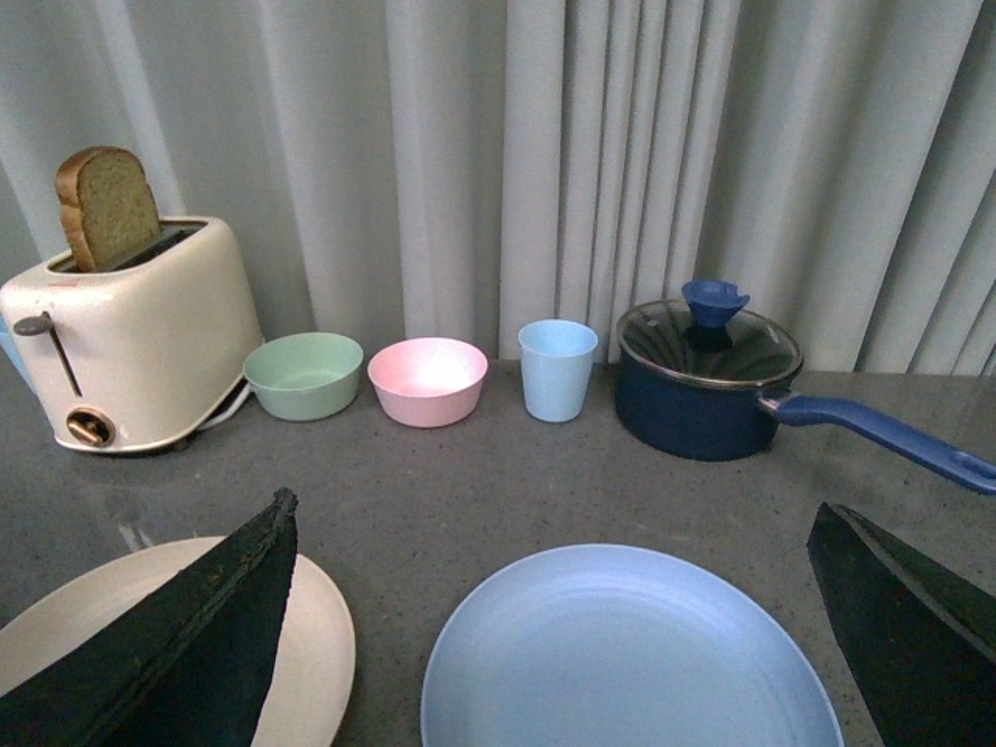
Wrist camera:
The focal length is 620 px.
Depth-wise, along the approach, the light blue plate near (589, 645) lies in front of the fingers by 17.6 cm.
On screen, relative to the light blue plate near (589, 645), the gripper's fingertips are higher.
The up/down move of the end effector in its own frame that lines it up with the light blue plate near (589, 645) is 26.6 cm down.
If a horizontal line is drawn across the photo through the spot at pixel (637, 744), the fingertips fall above it.
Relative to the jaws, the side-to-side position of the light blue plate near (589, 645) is 4.8 cm to the right.
